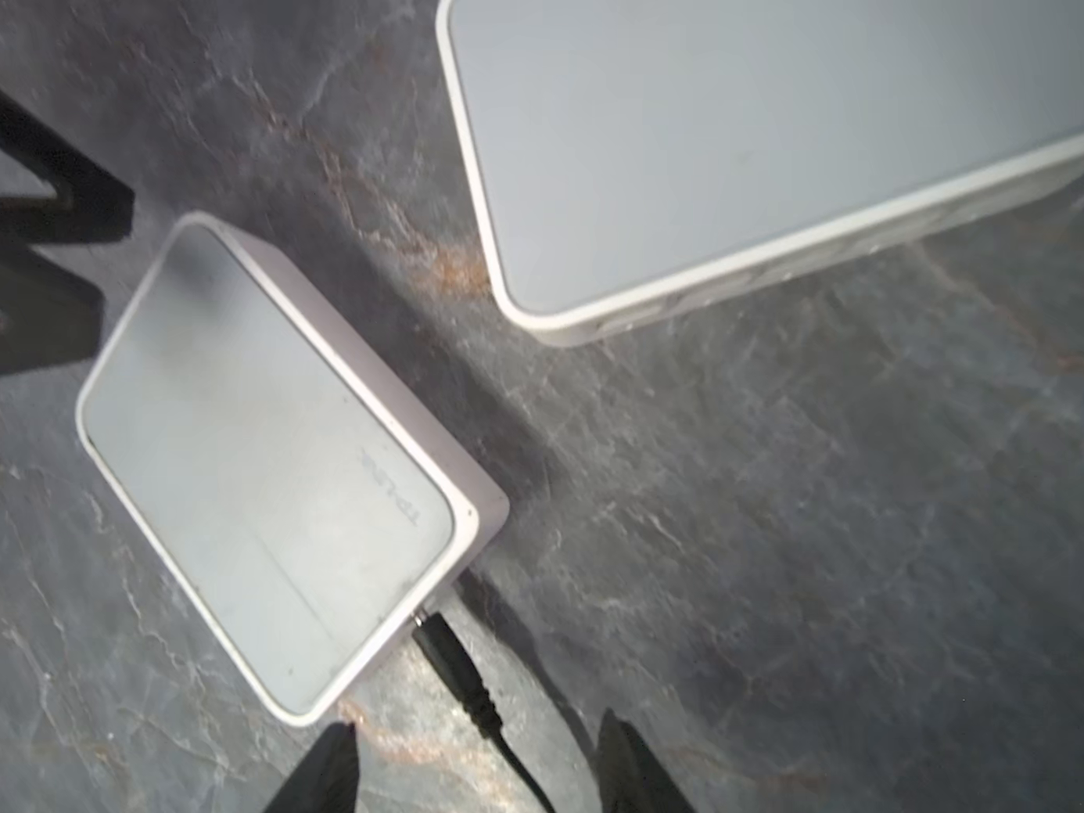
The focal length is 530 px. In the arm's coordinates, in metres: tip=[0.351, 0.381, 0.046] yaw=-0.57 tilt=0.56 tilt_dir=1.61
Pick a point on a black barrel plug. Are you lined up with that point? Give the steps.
Black barrel plug: pixel (450, 659)
Where the gripper would land: (516, 675)
Gap right in the picture ≈ -0.012 m
Gap up in the picture ≈ 0.008 m
Picture right, in the arm's axes = (cos(yaw), sin(yaw)) = (cos(-0.57), sin(-0.57)) = (0.842, -0.540)
Picture up, in the arm's axes = (-sin(yaw), cos(yaw)) = (0.540, 0.842)
Move = gap right · picture right + gap up · picture up = -0.012 · (0.842, -0.540) + 0.008 · (0.540, 0.842) = (-0.006, 0.013) m
New position = tip + move = (0.351, 0.381) + (-0.006, 0.013) = (0.345, 0.394) m
Distance to move = √((-0.006)² + 0.013²) = 0.014 m
Lined up (within 0.02 m)? 0.014 < 0.02, so yes
